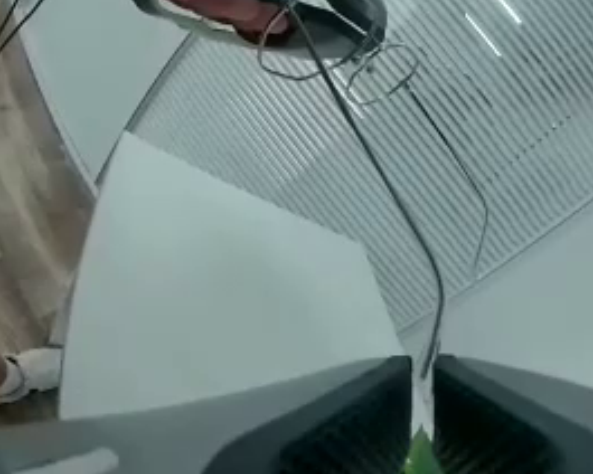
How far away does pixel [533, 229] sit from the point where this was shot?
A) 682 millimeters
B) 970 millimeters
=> A)
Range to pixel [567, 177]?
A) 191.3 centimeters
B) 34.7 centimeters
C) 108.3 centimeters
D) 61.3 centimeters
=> D)
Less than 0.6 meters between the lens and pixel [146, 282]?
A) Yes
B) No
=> A)
